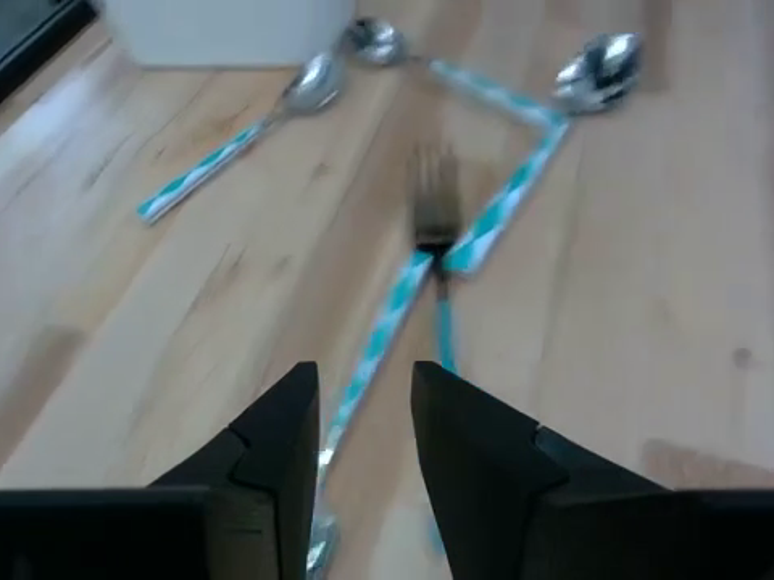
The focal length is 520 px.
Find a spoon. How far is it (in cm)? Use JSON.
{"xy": [597, 79], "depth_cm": 30.9}
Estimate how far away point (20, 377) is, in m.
0.270
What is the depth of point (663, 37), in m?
0.345
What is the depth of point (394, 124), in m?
0.338
